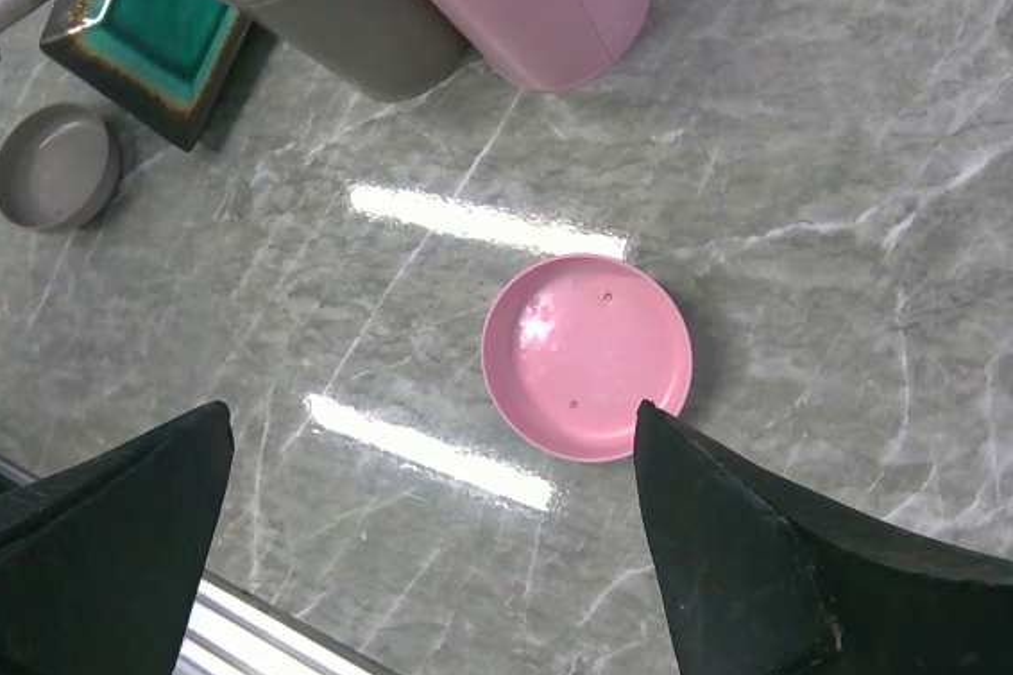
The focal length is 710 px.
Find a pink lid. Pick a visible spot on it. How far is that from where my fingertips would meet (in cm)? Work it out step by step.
Where the fingertips would meet: at (428, 420), depth ≈ 14.9 cm
Pink lid: at (586, 337), depth ≈ 39.0 cm
Forward = object depth - fingertip depth = 39.0 - 14.9 = 24.1 cm
Right of the fingertips ≈ 7.9 cm
Down from the fingertips ≈ -1.6 cm
Straight-line distance = √(forward² + right² + down²) = √(24.1² + 7.9² + (-1.6)²) = 25.4 cm
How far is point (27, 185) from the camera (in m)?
0.588
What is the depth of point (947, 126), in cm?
33.3
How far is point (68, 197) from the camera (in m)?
0.579
